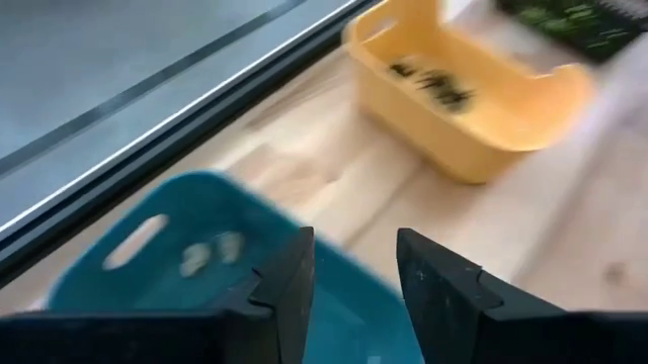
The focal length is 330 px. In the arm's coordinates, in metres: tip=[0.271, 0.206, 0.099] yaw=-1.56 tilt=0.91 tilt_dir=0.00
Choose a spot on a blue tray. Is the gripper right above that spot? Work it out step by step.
Blue tray: at (360, 332)
Where the gripper would land: (344, 297)
Offset right in the image ≈ 0.010 m
Offset up in the image ≈ -0.013 m
Image right, in the arm's axes = (cos(yaw), sin(yaw)) = (cos(-1.56), sin(-1.56)) = (0.011, -1.000)
Image up, in the arm's axes = (-sin(yaw), cos(yaw)) = (1.000, 0.011)
Move = offset right · image right + offset up · image up = 0.010 · (0.011, -1.000) + (-0.013) · (1.000, 0.011) = (-0.013, -0.010) m
New position = tip + move = (0.271, 0.206) + (-0.013, -0.010) = (0.258, 0.196) m
Distance to move = √((-0.013)² + (-0.010)²) = 0.016 m
Lined up (within 0.02 m)? 0.016 < 0.02, so yes
